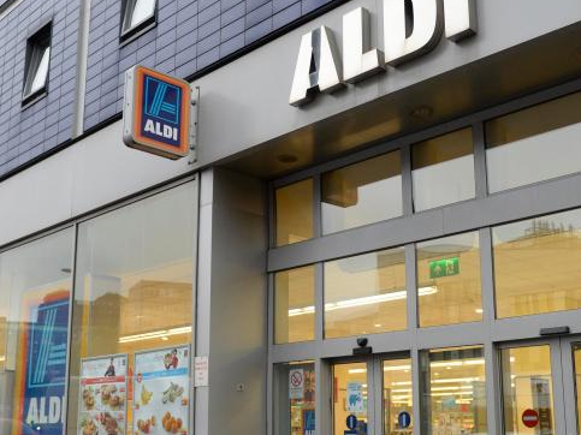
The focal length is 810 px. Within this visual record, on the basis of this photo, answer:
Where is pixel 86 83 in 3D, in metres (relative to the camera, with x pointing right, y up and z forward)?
(-3.01, 1.97, 12.16)

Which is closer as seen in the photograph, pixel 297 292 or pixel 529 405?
pixel 529 405

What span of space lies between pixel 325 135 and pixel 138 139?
83.1 inches

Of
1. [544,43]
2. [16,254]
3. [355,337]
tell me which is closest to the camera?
[544,43]

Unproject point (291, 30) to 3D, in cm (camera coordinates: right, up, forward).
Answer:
(2, 204, 904)

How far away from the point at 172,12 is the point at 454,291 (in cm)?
549

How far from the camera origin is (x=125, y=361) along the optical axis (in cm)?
1034

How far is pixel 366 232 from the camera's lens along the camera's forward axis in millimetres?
9011

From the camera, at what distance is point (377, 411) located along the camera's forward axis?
8.56 meters

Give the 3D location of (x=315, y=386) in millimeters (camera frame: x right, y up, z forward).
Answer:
(291, -1935, 9123)

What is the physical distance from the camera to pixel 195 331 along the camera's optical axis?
9353 mm

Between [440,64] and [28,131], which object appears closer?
[440,64]

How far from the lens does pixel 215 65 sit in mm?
9944

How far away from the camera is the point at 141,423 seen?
9844 millimetres

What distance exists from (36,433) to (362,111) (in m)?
7.02

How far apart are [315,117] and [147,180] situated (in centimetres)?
297

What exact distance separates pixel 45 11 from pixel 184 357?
23.7 feet

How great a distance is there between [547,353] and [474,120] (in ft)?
8.15

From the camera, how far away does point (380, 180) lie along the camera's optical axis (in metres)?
9.14

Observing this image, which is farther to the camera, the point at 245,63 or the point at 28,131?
the point at 28,131

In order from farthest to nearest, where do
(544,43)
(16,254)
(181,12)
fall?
(16,254), (181,12), (544,43)

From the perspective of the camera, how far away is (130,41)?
11569 mm

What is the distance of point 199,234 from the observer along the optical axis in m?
9.74
